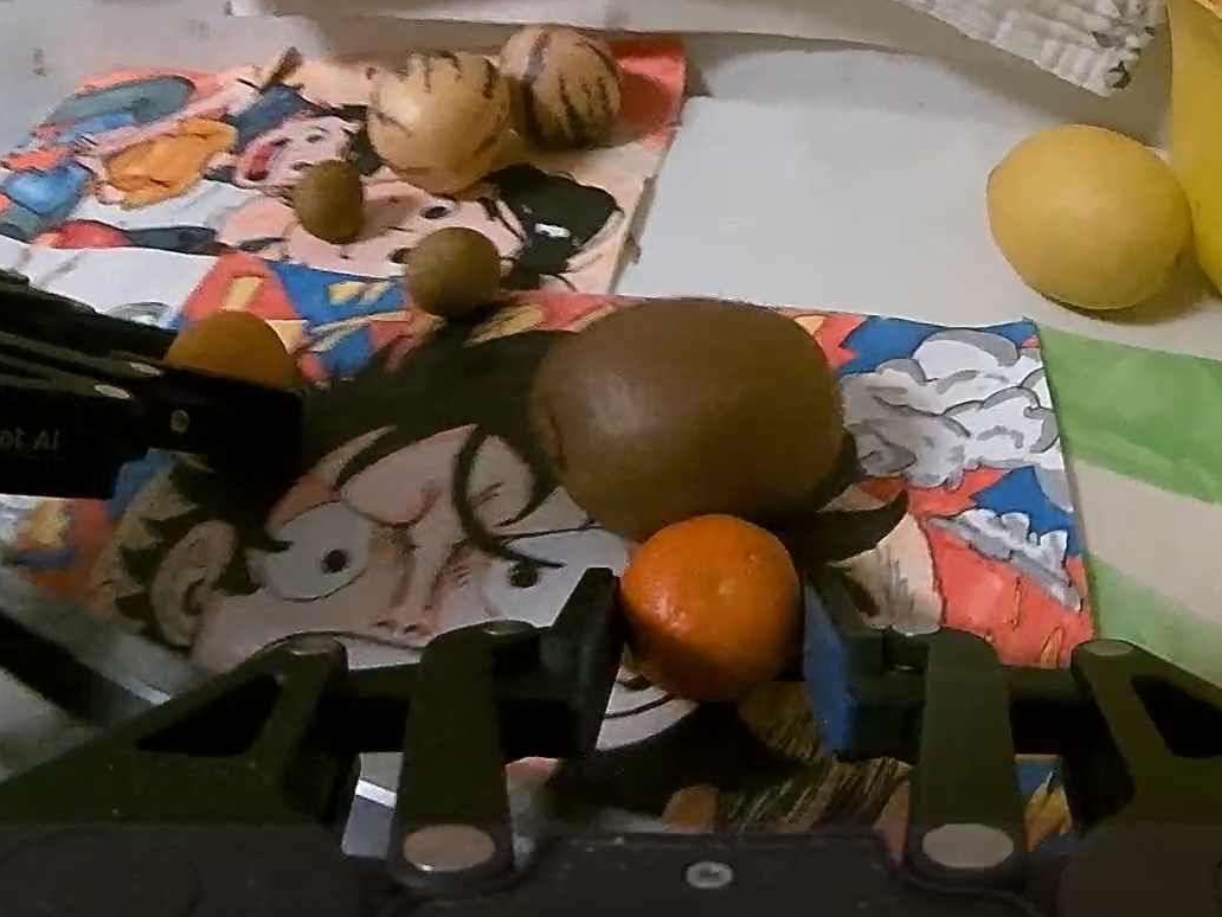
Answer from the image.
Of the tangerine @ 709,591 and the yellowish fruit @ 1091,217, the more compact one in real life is the tangerine.
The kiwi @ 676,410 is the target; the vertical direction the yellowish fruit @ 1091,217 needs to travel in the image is down.
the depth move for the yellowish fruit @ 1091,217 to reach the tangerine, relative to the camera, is closer
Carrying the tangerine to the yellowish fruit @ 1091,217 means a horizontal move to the right in the frame.
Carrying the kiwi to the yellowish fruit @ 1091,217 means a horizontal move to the right in the frame.
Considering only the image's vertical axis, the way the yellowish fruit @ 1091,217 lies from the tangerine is up.
